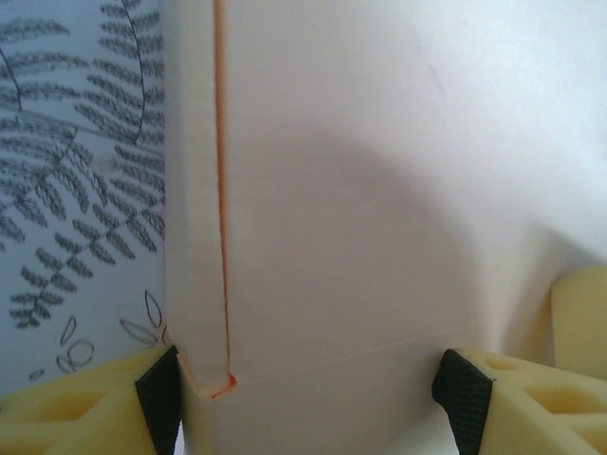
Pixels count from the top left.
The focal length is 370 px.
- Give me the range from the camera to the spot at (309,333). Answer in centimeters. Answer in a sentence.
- The distance between the lens and the spot at (309,333) is 8.7 cm.
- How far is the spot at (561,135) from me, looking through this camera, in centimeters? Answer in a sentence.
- The spot at (561,135) appears at a camera distance of 12.1 cm.
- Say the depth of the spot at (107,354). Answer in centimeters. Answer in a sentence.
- In this image, the depth of the spot at (107,354) is roughly 9.5 cm.
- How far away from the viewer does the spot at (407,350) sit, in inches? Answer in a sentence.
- The distance from the camera to the spot at (407,350) is 3.8 in.
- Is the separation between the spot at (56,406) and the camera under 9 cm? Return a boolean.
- True
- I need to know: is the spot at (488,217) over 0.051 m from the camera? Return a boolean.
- True
